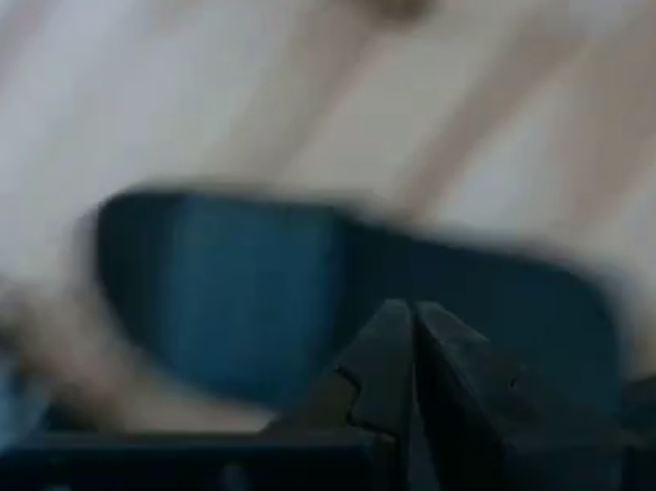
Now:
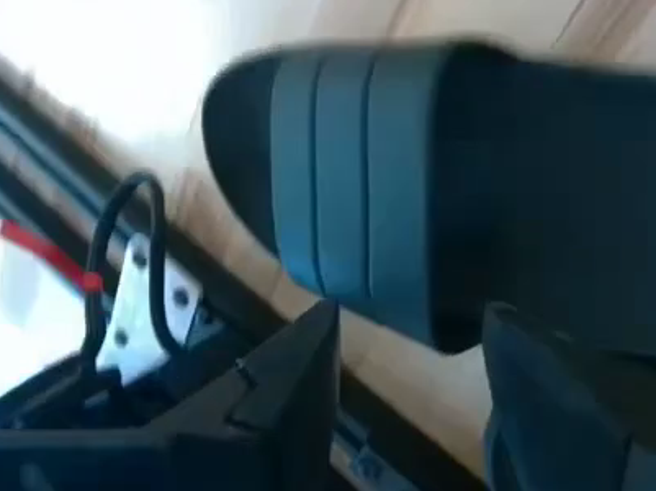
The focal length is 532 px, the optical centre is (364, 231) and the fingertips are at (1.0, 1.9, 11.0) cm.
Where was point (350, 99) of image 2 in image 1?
[266, 234]
